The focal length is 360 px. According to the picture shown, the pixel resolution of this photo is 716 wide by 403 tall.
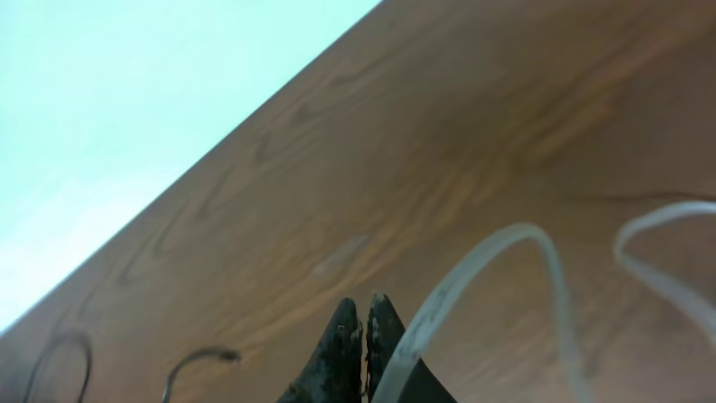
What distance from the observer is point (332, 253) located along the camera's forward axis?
447 millimetres

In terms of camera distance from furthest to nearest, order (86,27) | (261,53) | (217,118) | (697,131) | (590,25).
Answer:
(217,118)
(261,53)
(86,27)
(590,25)
(697,131)

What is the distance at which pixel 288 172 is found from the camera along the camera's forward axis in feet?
1.727

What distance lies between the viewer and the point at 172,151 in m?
0.600

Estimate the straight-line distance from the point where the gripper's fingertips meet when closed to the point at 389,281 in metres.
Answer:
0.314

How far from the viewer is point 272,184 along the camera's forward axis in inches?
20.99

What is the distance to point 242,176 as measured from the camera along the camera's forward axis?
1.868 feet

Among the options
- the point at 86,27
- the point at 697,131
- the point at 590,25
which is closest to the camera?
the point at 697,131

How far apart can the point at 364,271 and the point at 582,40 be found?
348 mm

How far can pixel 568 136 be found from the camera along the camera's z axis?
364 millimetres

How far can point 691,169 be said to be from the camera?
308 millimetres

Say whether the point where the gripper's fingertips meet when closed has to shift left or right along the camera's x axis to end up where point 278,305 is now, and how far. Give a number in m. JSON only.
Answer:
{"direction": "left", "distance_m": 0.097}

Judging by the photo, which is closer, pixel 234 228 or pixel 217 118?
pixel 234 228

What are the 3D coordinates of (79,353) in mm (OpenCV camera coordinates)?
(-468, 262, 613)

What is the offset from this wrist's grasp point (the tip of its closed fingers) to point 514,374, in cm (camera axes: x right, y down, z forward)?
(14.2, 12.0, 22.6)

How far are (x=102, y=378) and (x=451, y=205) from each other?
1.964 ft

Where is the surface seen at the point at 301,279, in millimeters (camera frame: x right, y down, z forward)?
(-67, 100, 455)

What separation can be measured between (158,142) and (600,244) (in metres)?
0.605

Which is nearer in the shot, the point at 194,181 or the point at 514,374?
the point at 514,374

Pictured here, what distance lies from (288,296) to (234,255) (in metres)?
0.117

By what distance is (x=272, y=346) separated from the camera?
17.46 inches

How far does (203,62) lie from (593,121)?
0.491 meters

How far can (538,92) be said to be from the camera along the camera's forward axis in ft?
1.290

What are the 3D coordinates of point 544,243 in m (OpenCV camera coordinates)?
(0.180, 0.042, 0.343)

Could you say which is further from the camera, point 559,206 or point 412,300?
point 412,300

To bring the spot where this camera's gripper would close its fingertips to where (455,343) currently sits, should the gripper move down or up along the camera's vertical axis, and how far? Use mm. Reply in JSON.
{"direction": "down", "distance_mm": 104}

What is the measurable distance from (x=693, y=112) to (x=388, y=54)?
0.342 m
